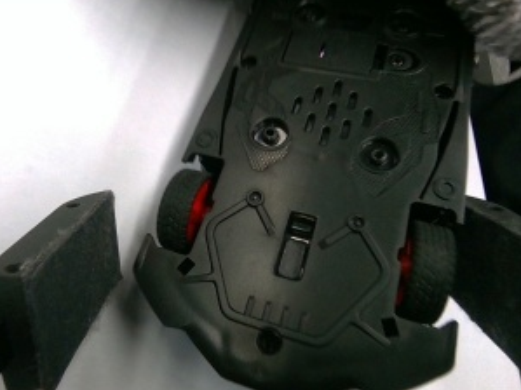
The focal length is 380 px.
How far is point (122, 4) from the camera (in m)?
0.139
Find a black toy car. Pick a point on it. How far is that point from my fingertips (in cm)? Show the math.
Where the fingertips would meet: at (274, 209), depth: about 11.4 cm
Black toy car: at (297, 270), depth: about 7.7 cm
Ahead = object depth - fingertip depth = 7.7 - 11.4 = -3.7 cm
Right of the fingertips: about 0.2 cm
Down from the fingertips: about 1.0 cm
Distance = sqrt(ahead^2 + right^2 + down^2) = sqrt((-3.7)^2 + 0.2^2 + 1.0^2) = 3.8 cm
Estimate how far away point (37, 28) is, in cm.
12.5
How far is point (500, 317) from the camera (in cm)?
7.8
